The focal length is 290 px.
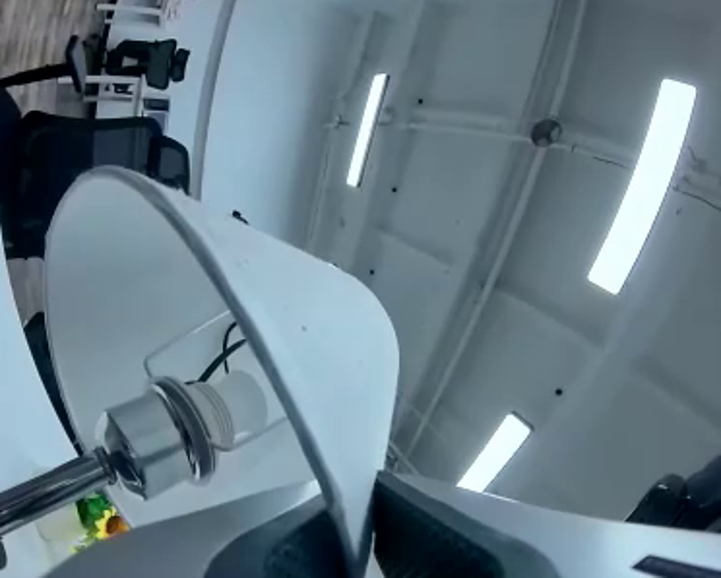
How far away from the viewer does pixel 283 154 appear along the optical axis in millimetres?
3540

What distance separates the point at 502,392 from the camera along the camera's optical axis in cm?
240.4

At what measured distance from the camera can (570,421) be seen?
1920 mm

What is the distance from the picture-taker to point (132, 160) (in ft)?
3.099

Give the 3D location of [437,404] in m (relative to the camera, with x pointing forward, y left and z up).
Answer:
(2.917, -0.823, -1.226)

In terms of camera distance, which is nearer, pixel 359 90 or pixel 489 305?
pixel 489 305

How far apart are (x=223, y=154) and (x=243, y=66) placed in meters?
1.018

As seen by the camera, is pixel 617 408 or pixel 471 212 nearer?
pixel 617 408

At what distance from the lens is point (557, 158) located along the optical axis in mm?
1994

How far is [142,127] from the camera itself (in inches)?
37.14

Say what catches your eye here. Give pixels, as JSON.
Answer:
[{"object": "white lampshade", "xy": [266, 293]}]

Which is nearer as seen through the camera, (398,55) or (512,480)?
(512,480)

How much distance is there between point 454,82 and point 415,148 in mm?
789

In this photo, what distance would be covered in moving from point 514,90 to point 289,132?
2.537 m

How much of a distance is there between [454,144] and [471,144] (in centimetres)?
19.4

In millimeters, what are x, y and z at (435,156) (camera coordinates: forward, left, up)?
(2858, -746, 1365)

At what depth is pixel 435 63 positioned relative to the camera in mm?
2792

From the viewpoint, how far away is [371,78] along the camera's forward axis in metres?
3.178
